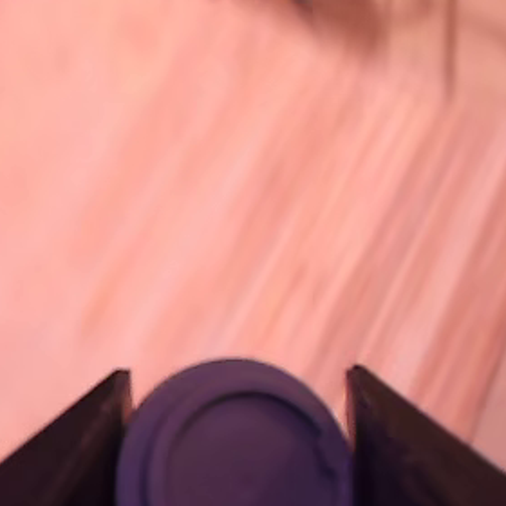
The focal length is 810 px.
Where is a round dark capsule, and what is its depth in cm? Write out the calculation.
Position in the image: (237, 488)
Opposite edges: (116, 495), (351, 495)
Span in pixels = 351 - 116 = 235 px
Physical span ≈ 3.1 cm
Depth = focal length × physical span / span in pixels = 810 × 3.1 / 235 = 10.7 cm
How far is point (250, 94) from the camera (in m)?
0.258
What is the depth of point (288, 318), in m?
0.224
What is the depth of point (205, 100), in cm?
25.6
